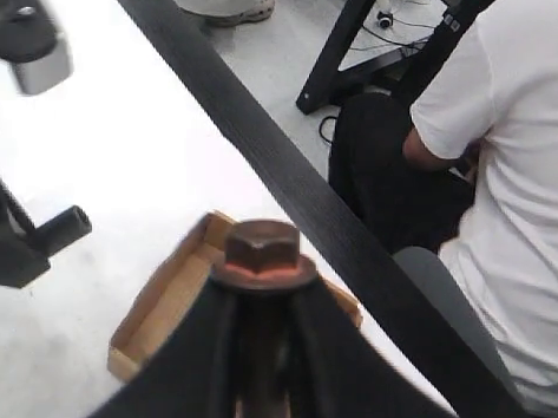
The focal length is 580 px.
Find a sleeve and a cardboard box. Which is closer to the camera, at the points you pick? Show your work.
Sleeve: at (454, 111), depth: about 73.6 cm
Cardboard box: at (171, 291), depth: about 49.9 cm
Comparison: 49.9 < 73.6
Closer: cardboard box
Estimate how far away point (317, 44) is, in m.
2.006
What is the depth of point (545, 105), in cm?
62.5
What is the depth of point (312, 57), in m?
1.952
